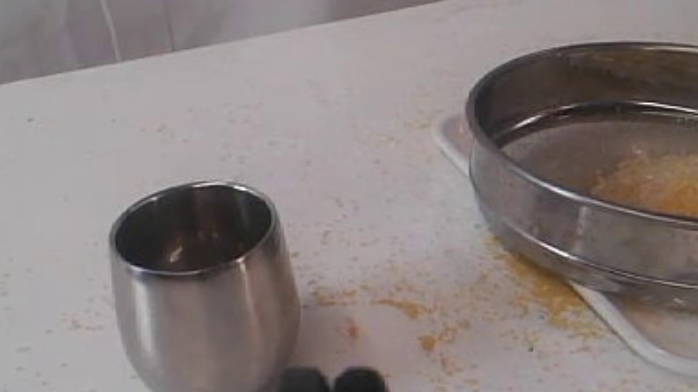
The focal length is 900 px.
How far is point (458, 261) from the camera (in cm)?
44.9
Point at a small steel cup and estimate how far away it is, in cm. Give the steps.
Location: (204, 288)
Endpoints: (118, 313), (292, 278)
Size in pixels = sqrt((292 - 118)^2 + (313 - 278)^2) = 177 px
Physical size ≈ 6.9 cm
Depth = focal length * physical size / size in pixels = 900 * 6.9 / 177 = 35.1 cm
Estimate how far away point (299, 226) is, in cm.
48.5
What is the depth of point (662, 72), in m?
0.546
